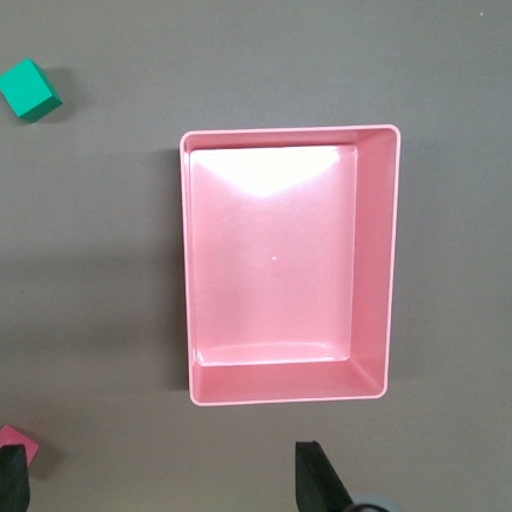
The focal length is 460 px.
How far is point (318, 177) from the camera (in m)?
0.595
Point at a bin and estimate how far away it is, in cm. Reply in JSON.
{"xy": [379, 258], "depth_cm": 54.9}
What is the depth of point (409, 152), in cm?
59.0
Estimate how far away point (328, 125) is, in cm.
58.3
